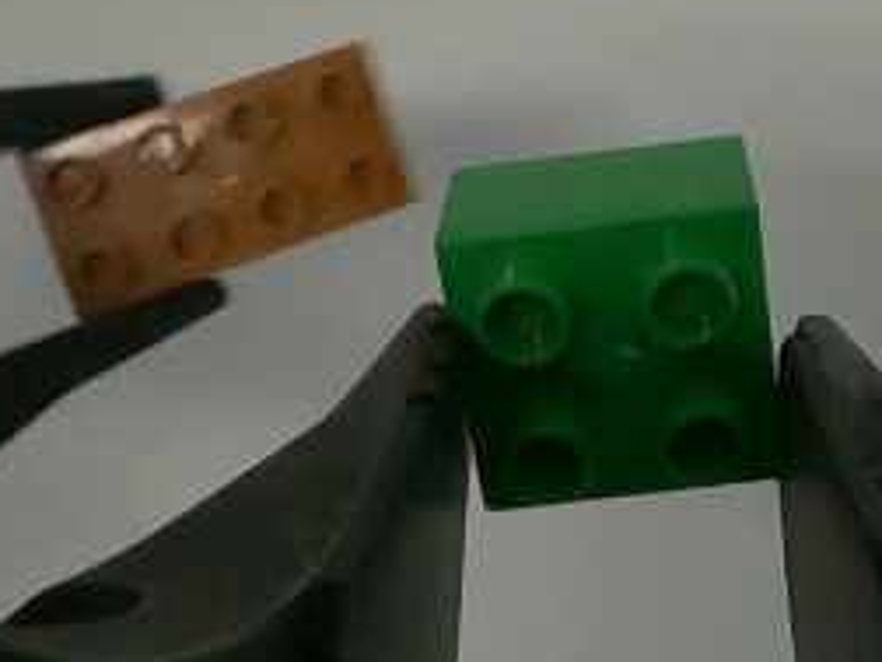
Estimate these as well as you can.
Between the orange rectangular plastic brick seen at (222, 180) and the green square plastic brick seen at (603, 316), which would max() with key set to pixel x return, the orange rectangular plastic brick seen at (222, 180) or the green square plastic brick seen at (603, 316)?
the green square plastic brick
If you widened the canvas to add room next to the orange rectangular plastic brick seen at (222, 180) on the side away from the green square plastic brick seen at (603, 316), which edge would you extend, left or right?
left
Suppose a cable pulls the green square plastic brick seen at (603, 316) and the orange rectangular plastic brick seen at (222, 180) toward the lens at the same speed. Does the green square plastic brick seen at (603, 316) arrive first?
yes
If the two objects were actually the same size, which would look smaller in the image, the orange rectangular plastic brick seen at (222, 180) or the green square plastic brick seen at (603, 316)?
the orange rectangular plastic brick
